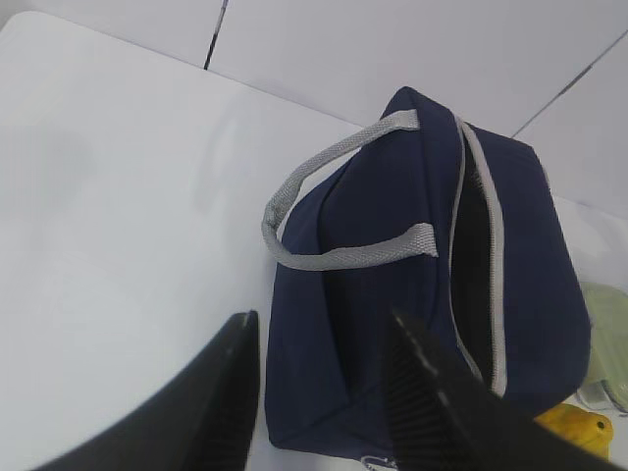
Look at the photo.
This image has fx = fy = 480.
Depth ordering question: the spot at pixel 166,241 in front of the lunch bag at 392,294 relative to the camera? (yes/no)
No.
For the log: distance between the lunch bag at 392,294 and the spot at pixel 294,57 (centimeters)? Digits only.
36.2
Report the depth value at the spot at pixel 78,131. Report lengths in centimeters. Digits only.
44.6
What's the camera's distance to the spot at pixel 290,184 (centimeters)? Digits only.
35.8
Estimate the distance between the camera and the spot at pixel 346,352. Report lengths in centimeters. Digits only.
29.4
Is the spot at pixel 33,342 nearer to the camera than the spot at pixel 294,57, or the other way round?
spot at pixel 33,342
